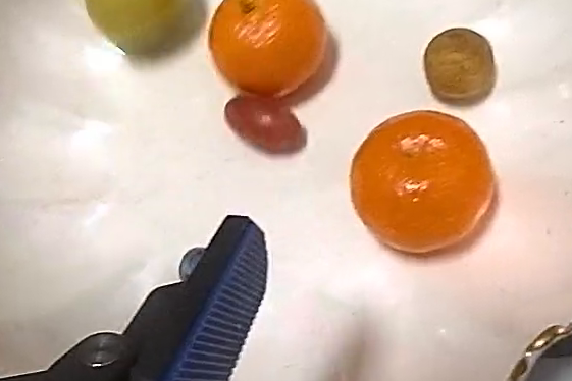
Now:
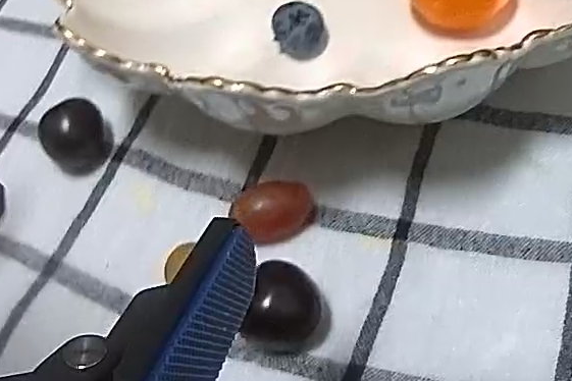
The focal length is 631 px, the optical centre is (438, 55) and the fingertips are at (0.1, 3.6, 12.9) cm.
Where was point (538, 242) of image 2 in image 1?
out of view
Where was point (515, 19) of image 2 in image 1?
[498, 219]
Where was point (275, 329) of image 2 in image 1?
out of view
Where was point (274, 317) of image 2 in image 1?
out of view
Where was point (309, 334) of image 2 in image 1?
out of view
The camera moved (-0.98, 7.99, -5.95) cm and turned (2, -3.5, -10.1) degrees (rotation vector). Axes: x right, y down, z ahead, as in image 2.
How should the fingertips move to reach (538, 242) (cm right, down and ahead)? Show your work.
Same point in image 1: out of view, so can't triangulate
Depth by eye ≈ 20.5 cm
Right of the camera ≈ 3.4 cm
Down from the camera ≈ 6.4 cm
Offset = (right, down, depth) − fingertips = (3.4, 6.4, 20.5) − (0.1, 3.6, 12.9) = (3.3, 2.8, 7.6) cm
Between the fingers? no
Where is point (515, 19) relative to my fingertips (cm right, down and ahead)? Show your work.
Same point in image 1: (498, 219)
Lens distortion: small
With the camera's turn undone = (498, 219) rotated by (-2, 3.5, 10.1) degrees = (506, 255)
Disparity in y = 255 − 19 = 236 px
Pixels from centre = 255 − 55 = 200 px
Depth = (focal length × move down − pixels from centre × move ahead) / disparity = (631 × 7.99 − 200 × (-5.95)) / 236 = (5041.69 − (-1190)) / 236 = 6231.69 / 236 = 26.4 cm
Right of the camera = (x − centre x) × depth / focal length = (515 − 438) × 26.4 / 631 = 3.2 cm
Down from the camera = (y − centre y) × depth / focal length = (19 − 55) × 26.4 / 631 = -1.5 cm
Offset = (right, down, depth) − fingertips = (3.2, -1.5, 26.4) − (0.1, 3.6, 12.9) = (3.1, -5.1, 13.5) cm
Between the fingers? no
